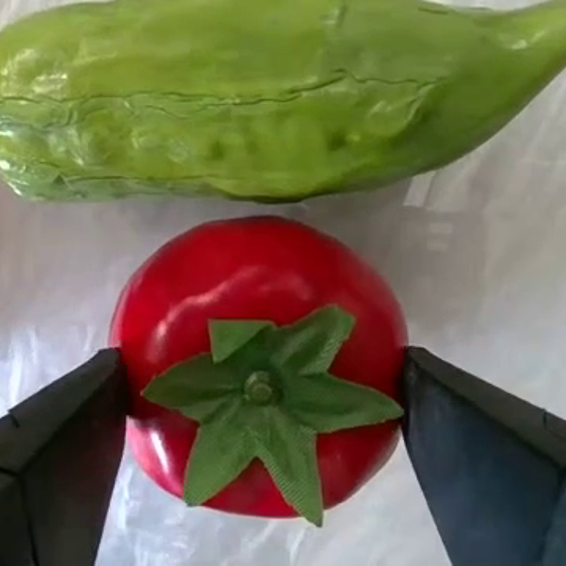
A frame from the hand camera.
tool-frame move to the pale green cucumber at (263, 101): Left by 0.002m, then up by 0.055m, then back by 0.003m.
pre-approach end effector alignment for the red tomato at (263, 346): Left by 0.002m, then up by 0.016m.
depth at the red tomato at (263, 346): 0.087m.
